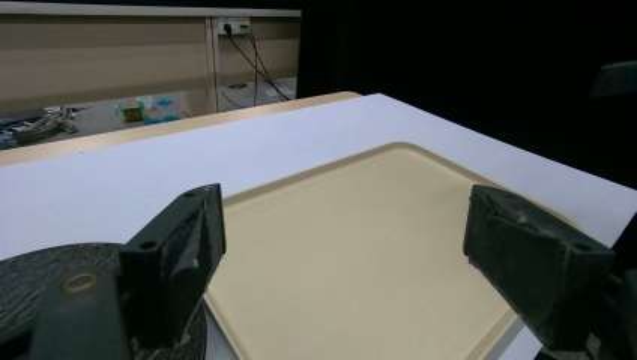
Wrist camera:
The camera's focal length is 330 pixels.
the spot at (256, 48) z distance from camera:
1.37 m
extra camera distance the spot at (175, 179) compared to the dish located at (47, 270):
0.16 m
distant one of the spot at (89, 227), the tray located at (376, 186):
the tray located at (376, 186)
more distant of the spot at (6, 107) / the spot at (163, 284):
the spot at (6, 107)
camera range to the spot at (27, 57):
0.93 m
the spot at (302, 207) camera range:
0.38 m
